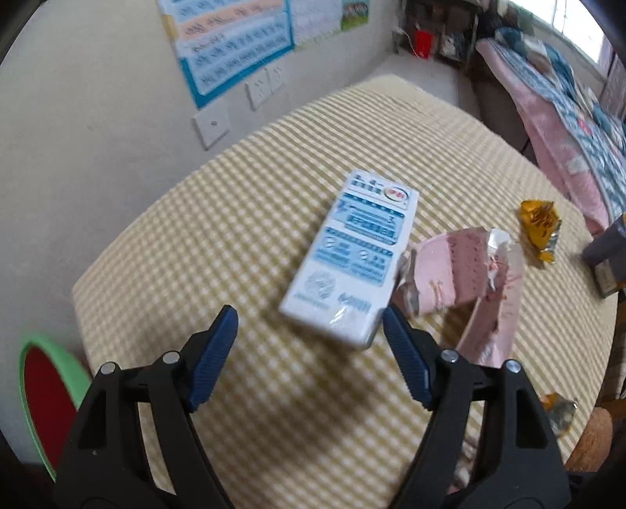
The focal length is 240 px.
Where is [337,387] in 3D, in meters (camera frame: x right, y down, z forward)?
(0.016, 0.088, 0.132)

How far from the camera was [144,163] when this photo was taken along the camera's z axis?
34.5 cm

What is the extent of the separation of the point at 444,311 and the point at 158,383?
0.171 metres

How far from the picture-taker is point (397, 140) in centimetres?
22.9

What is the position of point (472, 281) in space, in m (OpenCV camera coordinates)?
(0.097, 0.021, 0.120)

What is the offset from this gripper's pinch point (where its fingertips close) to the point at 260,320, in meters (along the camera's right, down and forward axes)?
(-0.034, 0.014, 0.024)

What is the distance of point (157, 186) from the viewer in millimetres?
397

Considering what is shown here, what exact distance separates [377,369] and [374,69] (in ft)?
5.653

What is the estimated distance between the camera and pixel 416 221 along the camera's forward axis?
182 mm

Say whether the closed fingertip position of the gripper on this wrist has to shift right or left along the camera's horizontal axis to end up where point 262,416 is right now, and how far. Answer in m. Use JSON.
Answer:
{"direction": "left", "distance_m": 0.031}

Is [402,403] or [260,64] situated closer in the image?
[402,403]

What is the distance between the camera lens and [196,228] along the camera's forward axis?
7.52 inches

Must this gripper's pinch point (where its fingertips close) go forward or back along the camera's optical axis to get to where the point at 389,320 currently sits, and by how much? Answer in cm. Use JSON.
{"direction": "back", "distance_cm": 2.4}

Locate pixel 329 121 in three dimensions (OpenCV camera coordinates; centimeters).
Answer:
(2.1, -14.2, 24.6)

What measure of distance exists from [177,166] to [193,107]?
0.128 metres

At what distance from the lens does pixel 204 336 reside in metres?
0.085

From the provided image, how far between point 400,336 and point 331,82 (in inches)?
42.34

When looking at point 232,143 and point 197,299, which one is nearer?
point 197,299

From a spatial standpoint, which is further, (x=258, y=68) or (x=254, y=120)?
(x=254, y=120)

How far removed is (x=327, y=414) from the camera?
0.124 m

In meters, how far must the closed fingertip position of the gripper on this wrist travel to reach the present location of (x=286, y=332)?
0.032

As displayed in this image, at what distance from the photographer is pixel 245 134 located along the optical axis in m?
0.576

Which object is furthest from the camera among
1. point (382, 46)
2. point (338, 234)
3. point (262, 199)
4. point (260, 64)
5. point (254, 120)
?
point (382, 46)

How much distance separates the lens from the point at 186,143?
16.42 inches

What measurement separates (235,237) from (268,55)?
1.903 ft

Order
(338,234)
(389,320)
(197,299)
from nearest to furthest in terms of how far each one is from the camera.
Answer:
(389,320) < (338,234) < (197,299)

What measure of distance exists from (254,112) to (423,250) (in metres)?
0.602
